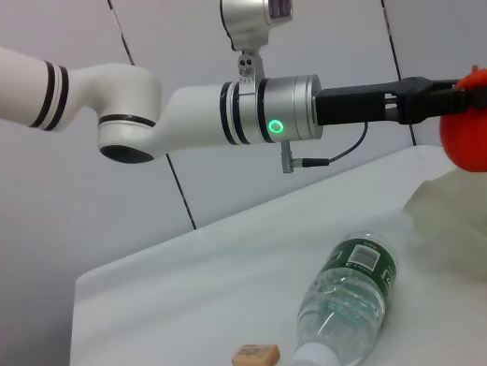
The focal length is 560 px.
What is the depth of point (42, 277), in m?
0.856
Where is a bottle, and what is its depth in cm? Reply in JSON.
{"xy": [345, 303], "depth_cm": 40.3}
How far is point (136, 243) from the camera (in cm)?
88.6
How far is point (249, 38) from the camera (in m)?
0.491
